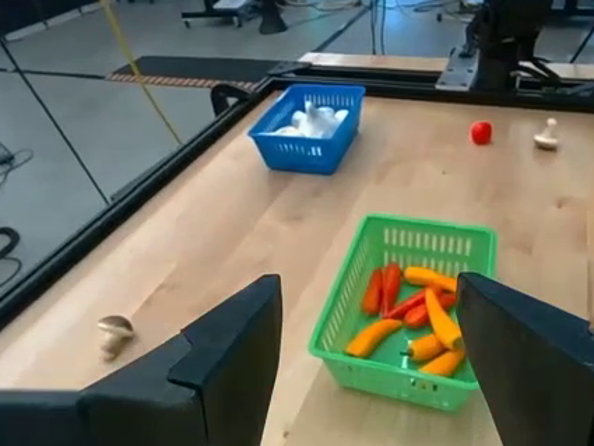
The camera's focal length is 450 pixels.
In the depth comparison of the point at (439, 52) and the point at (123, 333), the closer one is the point at (123, 333).
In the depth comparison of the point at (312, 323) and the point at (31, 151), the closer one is the point at (312, 323).
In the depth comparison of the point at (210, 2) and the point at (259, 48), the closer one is the point at (259, 48).
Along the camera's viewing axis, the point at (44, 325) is 0.44 m out.
